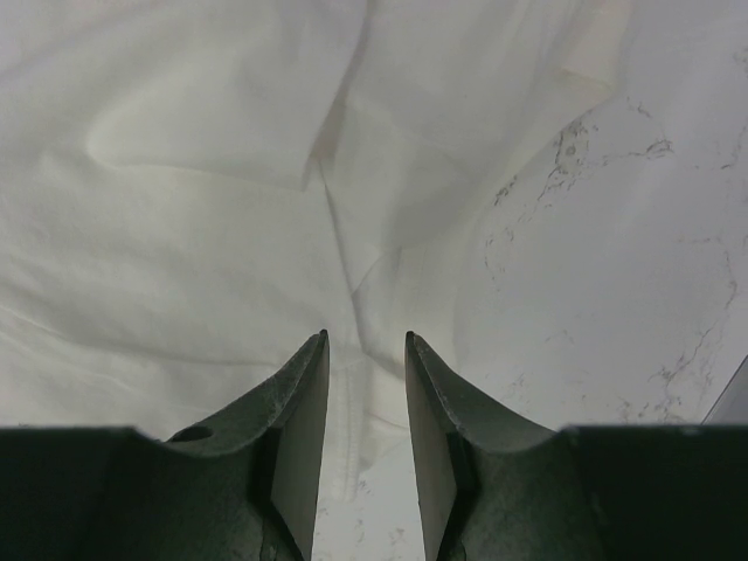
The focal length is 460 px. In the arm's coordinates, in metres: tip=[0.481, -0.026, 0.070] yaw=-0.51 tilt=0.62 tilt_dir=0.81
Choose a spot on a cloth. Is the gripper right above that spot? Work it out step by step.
Cloth: at (227, 113)
Going straight down, the gripper lands at: (345, 297)
Gap right in the picture ~ -0.040 m
Gap up in the picture ~ 0.073 m
Picture right, in the arm's axes = (cos(yaw), sin(yaw)) = (cos(-0.51), sin(-0.51)) = (0.873, -0.488)
Picture up, in the arm's axes = (-sin(yaw), cos(yaw)) = (0.488, 0.873)
Move = gap right * picture right + gap up * picture up = -0.040 * (0.873, -0.488) + 0.073 * (0.488, 0.873) = (0.001, 0.083) m
Goal = tip + move = (0.481, -0.026) + (0.001, 0.083) = (0.482, 0.057) m
Distance to move = sqrt(0.001**2 + 0.083**2) = 0.083 m
Lined up (within 0.02 m)? 0.083 >= 0.02, so no
